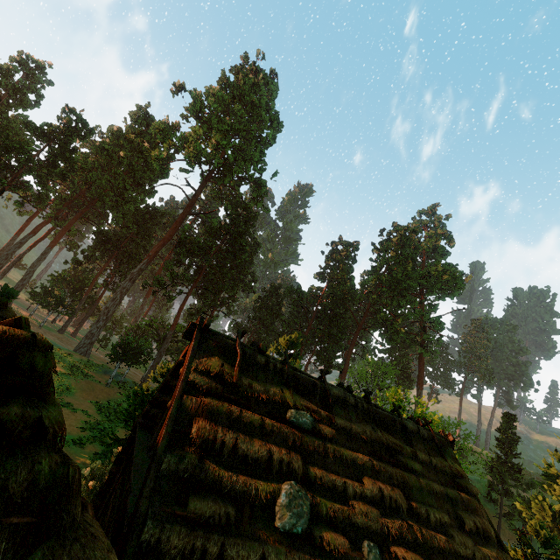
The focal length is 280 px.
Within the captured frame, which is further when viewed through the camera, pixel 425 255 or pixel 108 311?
pixel 425 255

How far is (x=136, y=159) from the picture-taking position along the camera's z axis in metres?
41.8

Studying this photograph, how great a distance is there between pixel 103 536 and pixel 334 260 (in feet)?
171

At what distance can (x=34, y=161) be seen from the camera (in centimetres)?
3234

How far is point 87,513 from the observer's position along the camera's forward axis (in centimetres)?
405

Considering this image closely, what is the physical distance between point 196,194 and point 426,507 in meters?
43.5

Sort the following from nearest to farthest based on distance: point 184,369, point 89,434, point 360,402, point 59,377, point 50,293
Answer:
point 184,369
point 360,402
point 89,434
point 59,377
point 50,293

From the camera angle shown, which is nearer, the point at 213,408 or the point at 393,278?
the point at 213,408

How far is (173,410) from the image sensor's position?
6551 mm

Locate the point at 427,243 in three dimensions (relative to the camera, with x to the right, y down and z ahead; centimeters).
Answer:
(3201, -788, 6078)

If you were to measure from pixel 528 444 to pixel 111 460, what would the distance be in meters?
105

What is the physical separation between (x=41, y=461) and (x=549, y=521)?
3632 centimetres

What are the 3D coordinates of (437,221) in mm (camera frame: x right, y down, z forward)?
(35269, -13066, 62875)

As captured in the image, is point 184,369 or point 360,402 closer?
point 184,369

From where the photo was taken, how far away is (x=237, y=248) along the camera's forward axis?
4375cm

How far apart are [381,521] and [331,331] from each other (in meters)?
39.5

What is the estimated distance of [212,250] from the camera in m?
44.0

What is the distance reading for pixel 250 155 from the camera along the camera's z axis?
1465 inches

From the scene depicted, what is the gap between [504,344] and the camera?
7750cm

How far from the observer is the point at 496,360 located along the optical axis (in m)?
74.4

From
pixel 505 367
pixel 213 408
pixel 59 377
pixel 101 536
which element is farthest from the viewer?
pixel 505 367

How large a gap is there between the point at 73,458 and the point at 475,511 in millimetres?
18671

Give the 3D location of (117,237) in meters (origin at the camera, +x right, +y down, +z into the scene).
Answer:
(-26.88, -7.03, 46.38)
